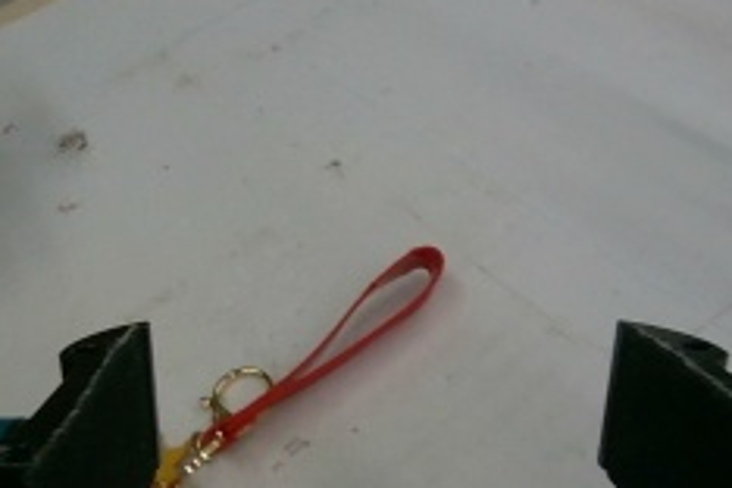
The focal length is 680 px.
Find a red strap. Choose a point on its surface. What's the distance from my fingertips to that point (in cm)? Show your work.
Where the fingertips would meet: at (362, 380), depth ≈ 11.2 cm
Red strap: at (423, 258), depth ≈ 26.3 cm
Ahead = object depth − fingertip depth = 26.3 − 11.2 = 15.1 cm
Right of the fingertips ≈ 3.6 cm
Down from the fingertips ≈ -3.8 cm
Distance = √(ahead² + right² + down²) = √(15.1² + 3.6² + (-3.8)²) = 16.0 cm
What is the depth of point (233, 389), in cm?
25.5
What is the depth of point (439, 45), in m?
0.358
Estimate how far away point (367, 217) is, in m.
0.293
